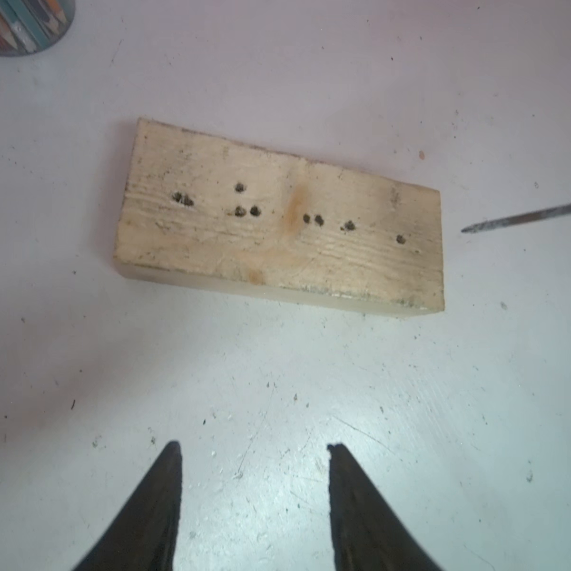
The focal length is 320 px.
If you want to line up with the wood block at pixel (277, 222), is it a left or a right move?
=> That's right.
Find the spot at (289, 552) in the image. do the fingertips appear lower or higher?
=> The fingertips are higher in the image.
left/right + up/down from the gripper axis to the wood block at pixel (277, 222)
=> It's 0.015m right and 0.032m up.
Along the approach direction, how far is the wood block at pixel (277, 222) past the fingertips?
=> Around 0.118m forward.
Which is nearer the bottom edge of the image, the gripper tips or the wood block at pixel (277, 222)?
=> The gripper tips are nearer the bottom of the image than the wood block at pixel (277, 222).
